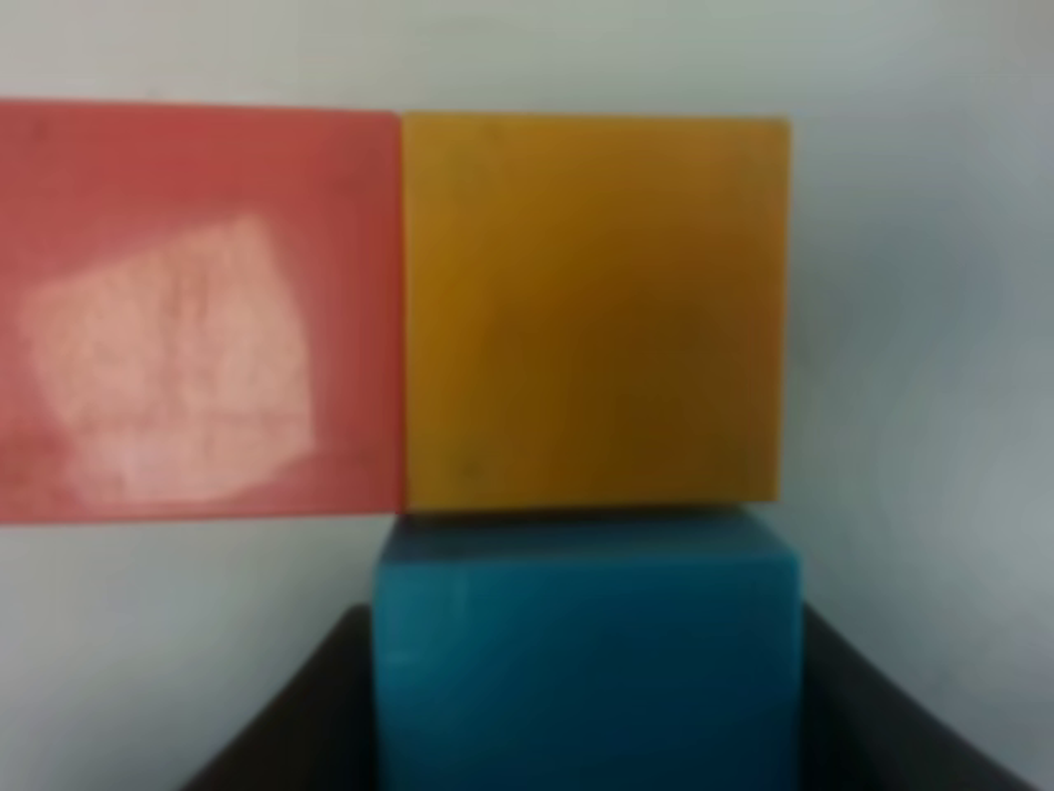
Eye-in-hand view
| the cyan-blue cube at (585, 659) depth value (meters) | 0.100 |
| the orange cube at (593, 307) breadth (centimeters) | 3.8 |
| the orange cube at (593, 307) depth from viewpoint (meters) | 0.098 |
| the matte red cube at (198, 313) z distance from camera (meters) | 0.097 |
